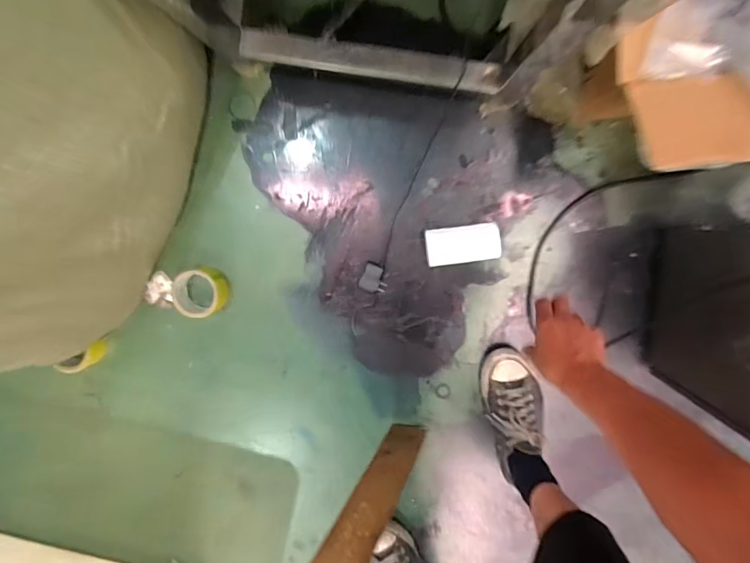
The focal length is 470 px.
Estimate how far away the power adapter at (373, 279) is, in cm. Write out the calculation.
Edges: (371, 262), (372, 293)
True size ≈ 5.8 cm
Size in the image = √((372 − 371)² + (293 − 262)²) = 31 px
Depth = focal length × true size / size in the image = 470 × 5.8 / 31 = 87.9 cm
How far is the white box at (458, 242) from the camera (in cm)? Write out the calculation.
Edges: (425, 249), (501, 239)
True size ≈ 14.0 cm
Size in the image = √((501 − 425)² + (249 − 239)²) = 77 px
Depth = focal length × true size / size in the image = 470 × 14.0 / 77 = 85.5 cm
